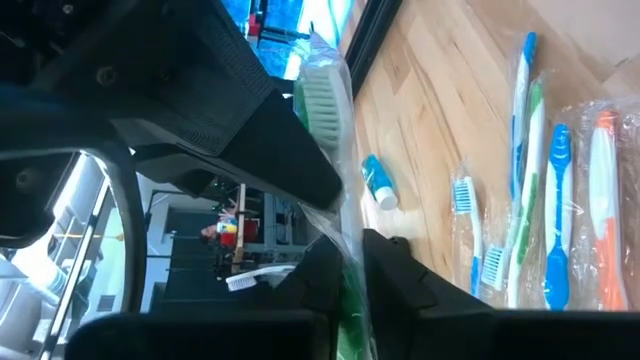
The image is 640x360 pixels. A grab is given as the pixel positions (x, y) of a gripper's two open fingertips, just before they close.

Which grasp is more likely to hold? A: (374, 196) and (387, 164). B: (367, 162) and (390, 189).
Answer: A

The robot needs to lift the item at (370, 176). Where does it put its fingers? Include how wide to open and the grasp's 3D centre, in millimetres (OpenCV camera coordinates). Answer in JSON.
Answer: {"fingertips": [[374, 203], [389, 159]], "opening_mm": 68, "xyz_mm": [79, -1, 427]}

